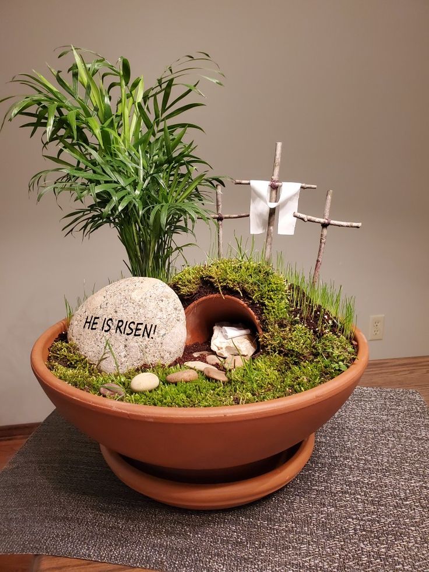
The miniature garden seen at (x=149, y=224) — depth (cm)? approx. 81.6cm
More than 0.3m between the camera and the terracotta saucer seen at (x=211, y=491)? yes
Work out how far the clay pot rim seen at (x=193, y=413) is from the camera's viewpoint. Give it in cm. approx. 60.3cm
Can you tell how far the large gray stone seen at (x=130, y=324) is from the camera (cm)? approx. 73.6cm
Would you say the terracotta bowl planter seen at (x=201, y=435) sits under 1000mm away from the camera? yes
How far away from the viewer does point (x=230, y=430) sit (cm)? approx. 61.0cm
